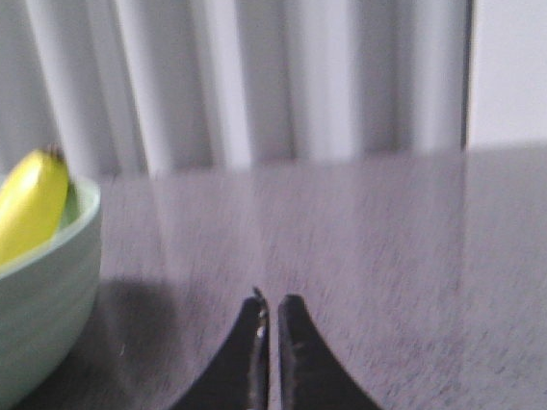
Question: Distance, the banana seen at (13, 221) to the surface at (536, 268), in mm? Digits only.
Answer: 349

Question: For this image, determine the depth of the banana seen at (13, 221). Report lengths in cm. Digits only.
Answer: 28.6

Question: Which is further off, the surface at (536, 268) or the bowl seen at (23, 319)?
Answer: surface at (536, 268)

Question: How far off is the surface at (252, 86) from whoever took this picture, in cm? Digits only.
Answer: 63.6

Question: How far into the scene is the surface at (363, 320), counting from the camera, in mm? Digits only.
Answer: 299

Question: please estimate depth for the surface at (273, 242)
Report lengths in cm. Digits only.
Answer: 42.5

